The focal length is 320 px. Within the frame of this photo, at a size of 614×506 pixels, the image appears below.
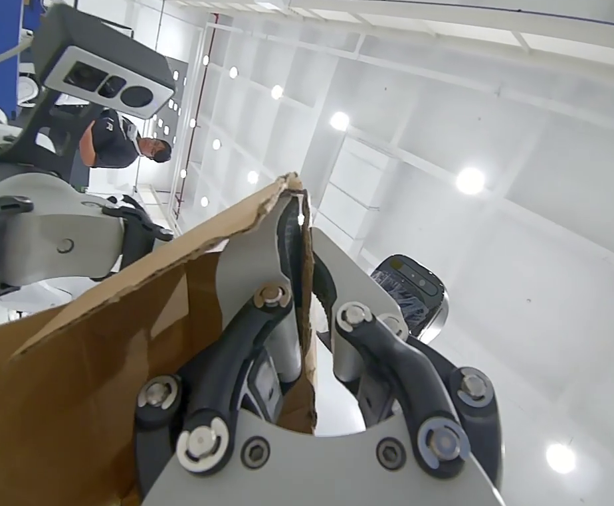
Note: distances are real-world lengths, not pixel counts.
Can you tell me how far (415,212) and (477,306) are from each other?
1.831 metres

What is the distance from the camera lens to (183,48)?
7976 mm

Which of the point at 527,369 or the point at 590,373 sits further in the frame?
the point at 527,369

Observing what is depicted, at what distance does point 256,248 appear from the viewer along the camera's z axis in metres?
0.103

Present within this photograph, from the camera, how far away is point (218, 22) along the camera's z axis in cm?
786.2

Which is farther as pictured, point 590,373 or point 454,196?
point 454,196

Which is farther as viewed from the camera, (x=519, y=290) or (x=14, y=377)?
(x=519, y=290)

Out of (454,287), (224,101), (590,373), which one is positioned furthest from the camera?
(224,101)

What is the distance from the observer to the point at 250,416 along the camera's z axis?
0.221ft

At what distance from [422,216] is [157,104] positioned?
5.581 meters

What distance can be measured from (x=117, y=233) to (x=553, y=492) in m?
4.539

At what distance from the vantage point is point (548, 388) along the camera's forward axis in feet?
12.606

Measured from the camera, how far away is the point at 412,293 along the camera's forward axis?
1.912 feet

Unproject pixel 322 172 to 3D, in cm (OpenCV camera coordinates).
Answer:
(34.2, -175.2, 683.3)

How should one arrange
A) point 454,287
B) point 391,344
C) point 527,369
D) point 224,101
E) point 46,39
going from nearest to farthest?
1. point 391,344
2. point 46,39
3. point 527,369
4. point 454,287
5. point 224,101

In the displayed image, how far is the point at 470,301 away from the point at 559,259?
1282 mm

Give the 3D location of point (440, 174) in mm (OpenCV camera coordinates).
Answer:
(2222, -1308, 5114)

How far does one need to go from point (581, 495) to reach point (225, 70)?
33.083 feet

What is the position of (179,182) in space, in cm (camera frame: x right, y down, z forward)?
(-358.9, -199.5, 899.8)

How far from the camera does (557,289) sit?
12.658 feet

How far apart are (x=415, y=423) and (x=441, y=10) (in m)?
5.432

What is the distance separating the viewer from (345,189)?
639.0 cm

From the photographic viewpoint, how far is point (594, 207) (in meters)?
3.653
